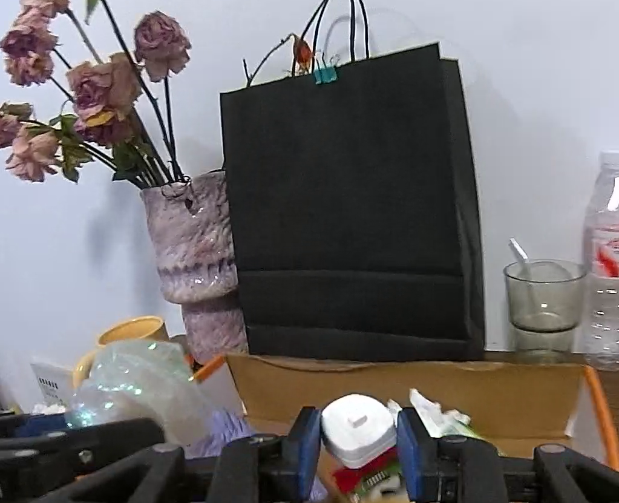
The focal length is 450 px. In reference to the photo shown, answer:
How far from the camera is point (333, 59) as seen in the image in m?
0.496

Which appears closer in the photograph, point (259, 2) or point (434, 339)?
point (434, 339)

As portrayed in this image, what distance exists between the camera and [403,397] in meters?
0.349

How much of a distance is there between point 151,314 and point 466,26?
672mm

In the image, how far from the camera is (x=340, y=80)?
1.316ft

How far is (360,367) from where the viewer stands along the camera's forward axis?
0.362 meters

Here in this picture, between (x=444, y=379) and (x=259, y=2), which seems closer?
(x=444, y=379)

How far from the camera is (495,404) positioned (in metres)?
0.318

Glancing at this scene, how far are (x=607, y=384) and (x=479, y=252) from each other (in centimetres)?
19.3

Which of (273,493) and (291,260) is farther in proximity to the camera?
(291,260)

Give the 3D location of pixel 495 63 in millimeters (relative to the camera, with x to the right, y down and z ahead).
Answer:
(187, -205, 417)

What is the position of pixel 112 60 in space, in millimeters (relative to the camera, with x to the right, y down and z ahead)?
(-209, -205, 413)

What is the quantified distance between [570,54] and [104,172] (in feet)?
2.415

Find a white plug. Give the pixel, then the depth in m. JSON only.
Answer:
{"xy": [357, 430], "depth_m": 0.133}

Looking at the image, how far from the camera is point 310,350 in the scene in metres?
0.474

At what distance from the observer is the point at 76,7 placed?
25.70 inches

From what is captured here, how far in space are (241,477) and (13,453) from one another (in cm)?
8.6

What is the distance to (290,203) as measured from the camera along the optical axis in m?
0.452
